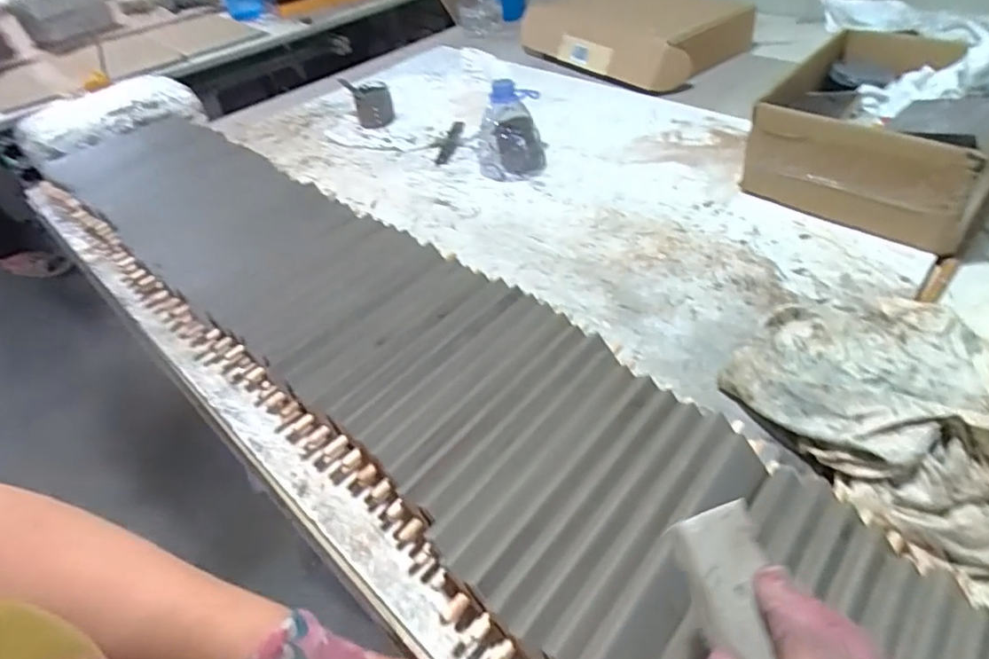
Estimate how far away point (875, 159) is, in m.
0.623
